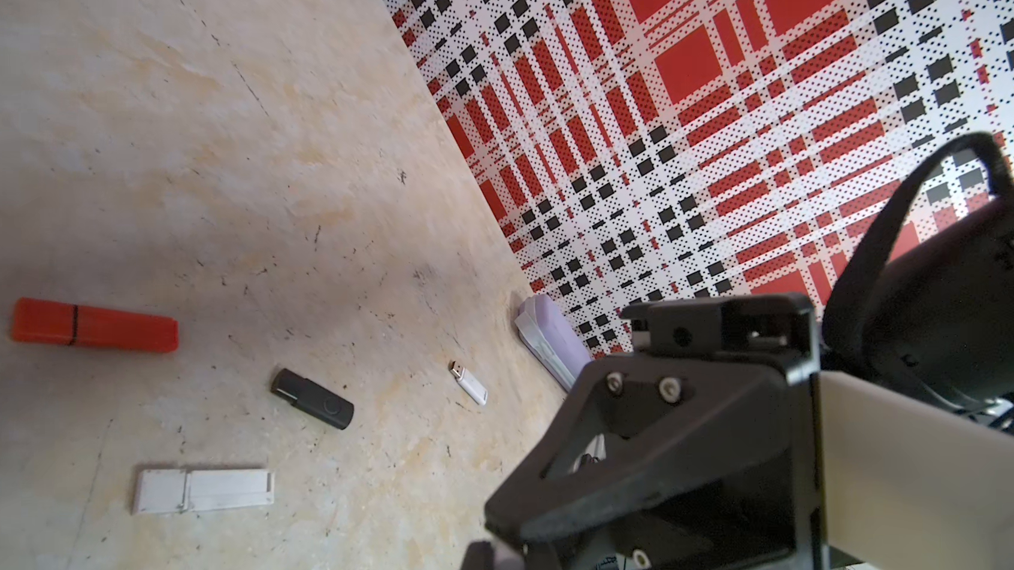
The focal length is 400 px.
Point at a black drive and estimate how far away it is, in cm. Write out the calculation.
Location: (312, 399)
Edges: (273, 377), (351, 420)
Apparent span = √((351 − 273)² + (420 − 377)²) = 89 px
Real span ≈ 5.6 cm
Depth = focal length × real span ÷ apparent span = 400 × 5.6 ÷ 89 = 25.2 cm
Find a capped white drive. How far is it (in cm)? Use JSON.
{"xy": [202, 491], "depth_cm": 19.7}
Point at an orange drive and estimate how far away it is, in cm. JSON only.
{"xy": [93, 333], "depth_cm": 18.4}
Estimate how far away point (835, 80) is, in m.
0.537
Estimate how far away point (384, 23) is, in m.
0.568
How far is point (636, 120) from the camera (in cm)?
62.3
